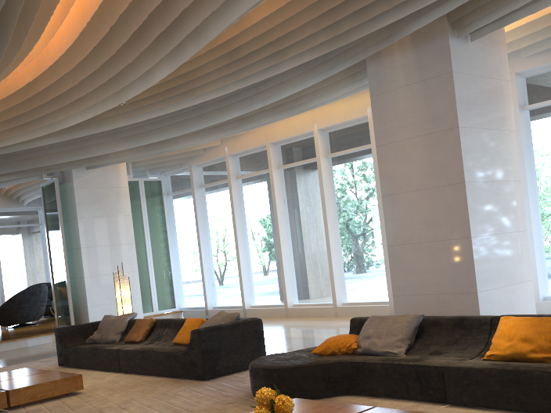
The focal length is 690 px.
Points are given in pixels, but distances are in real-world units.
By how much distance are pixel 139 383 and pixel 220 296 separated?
7.82 meters

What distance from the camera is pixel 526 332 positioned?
16.5 ft

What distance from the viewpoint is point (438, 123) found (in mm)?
7898

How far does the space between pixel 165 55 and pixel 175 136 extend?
504cm

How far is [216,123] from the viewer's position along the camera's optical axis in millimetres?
12508

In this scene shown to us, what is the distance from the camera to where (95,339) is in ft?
33.4

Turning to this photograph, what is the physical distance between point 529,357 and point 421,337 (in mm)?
1333

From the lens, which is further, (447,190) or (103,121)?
(103,121)

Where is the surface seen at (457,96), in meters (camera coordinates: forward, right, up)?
(7.74, 2.05, 1.24)

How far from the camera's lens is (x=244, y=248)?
15.0 meters

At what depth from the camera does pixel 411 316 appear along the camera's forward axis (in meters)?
6.10

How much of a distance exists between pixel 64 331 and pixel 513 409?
24.2 ft

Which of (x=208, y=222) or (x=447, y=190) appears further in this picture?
(x=208, y=222)

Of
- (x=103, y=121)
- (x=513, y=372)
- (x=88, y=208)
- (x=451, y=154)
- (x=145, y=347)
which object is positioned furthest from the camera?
(x=88, y=208)

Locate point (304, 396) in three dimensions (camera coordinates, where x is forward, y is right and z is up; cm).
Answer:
(594, 25, -165)

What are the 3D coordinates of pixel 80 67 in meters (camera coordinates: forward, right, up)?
(9.06, -2.42, 1.73)

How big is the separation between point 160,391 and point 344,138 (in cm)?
670

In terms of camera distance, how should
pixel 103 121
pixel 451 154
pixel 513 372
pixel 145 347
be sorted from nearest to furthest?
pixel 513 372
pixel 451 154
pixel 145 347
pixel 103 121

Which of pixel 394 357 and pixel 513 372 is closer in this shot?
pixel 513 372

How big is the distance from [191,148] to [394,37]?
8473 millimetres

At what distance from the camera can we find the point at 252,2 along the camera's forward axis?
6.22 metres

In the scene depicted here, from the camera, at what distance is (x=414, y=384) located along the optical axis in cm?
539

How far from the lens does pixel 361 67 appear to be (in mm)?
9441
